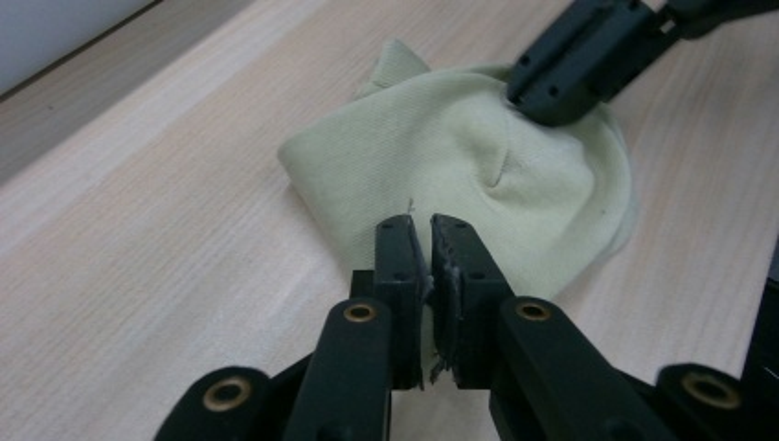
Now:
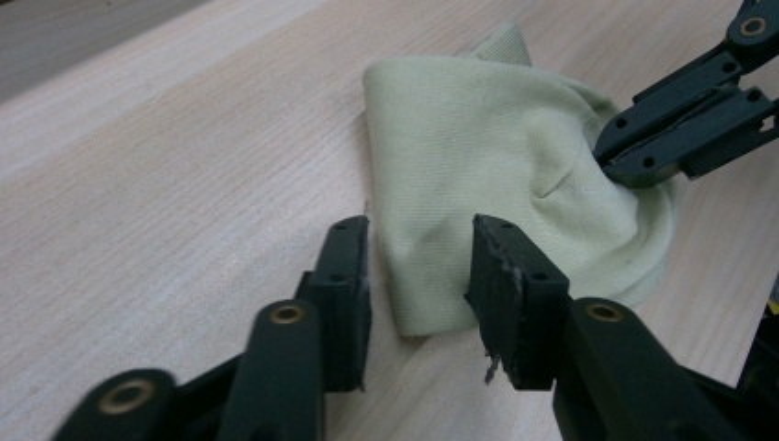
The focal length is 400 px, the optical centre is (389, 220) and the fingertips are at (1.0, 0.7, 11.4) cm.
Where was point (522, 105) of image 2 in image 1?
[437, 111]
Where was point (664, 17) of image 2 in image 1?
out of view
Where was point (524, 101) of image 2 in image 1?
[437, 107]
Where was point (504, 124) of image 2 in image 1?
[428, 137]
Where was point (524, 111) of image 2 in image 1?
[441, 114]
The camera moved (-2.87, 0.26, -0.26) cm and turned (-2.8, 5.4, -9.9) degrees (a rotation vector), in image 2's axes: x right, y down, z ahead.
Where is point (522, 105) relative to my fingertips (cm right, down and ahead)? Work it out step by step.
In image 1: (437, 111)
Lens distortion: small
Without the rotation = (437, 111) rotated by (2.8, -5.4, 9.9) degrees = (419, 98)
Disparity in x = 419 - 522 = -103 px
Pixels from centre = 419 - 389 = 30 px
Depth = (focal length * move right - pixels from centre * move ahead) / disparity = (400 * (-2.87) - 30 * (-0.26)) / (-103) = (-1148 - (-7.8)) / (-103) = -1140.2 / (-103) = 11.1 cm
Right of the camera = (x - centre x) * depth / focal length = (522 - 389) * 11.1 / 400 = 3.7 cm
Down from the camera = (y - centre y) * depth / focal length = (105 - 220) * 11.1 / 400 = -3.2 cm
Offset = (right, down, depth) - fingertips = (3.7, -3.2, 11.1) - (1.0, 0.7, 11.4) = (2.7, -3.9, -0.3) cm
Would closing now pinch that exact spot? no
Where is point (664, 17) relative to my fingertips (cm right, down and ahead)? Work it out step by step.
In image 1: out of view, so can't triangulate
Depth by eye: about 19.5 cm
Right of the camera = (x - centre x) * depth / focal length = (664 - 389) * 19.5 / 400 = 13.4 cm
Down from the camera = (y - centre y) * depth / focal length = (17 - 220) * 19.5 / 400 = -9.9 cm
Offset = (right, down, depth) - fingertips = (13.4, -9.9, 19.5) - (1.0, 0.7, 11.4) = (12.4, -10.6, 8.1) cm
Would closing now pinch that exact spot? no
